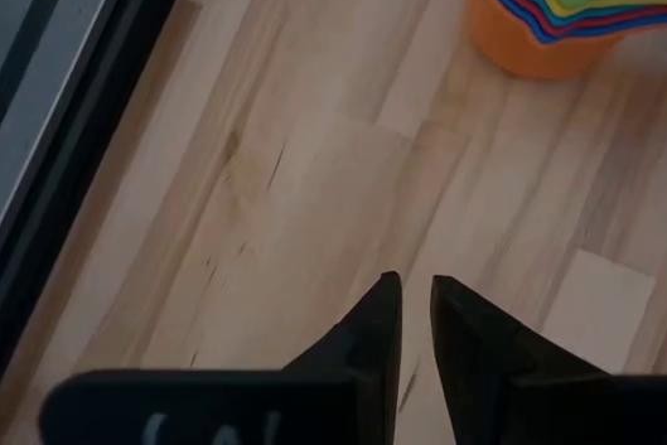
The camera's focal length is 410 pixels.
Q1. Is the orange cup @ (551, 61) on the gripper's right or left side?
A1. Right

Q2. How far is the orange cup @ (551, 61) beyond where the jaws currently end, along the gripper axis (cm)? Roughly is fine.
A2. 10 cm

